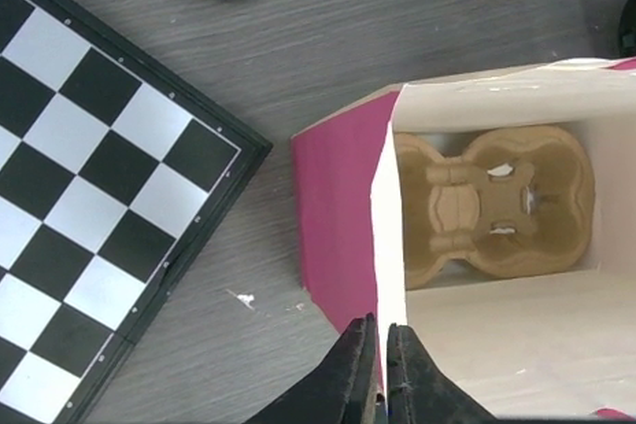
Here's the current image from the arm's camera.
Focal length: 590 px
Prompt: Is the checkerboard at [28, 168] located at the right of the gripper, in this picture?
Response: No

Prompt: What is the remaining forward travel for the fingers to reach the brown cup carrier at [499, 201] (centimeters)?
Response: 22.8

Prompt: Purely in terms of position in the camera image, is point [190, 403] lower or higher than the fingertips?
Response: Lower

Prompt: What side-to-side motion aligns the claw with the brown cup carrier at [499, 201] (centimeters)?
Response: right 8.3

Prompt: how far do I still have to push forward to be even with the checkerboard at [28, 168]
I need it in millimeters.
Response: 189

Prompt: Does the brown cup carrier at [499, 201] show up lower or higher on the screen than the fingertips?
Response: Higher

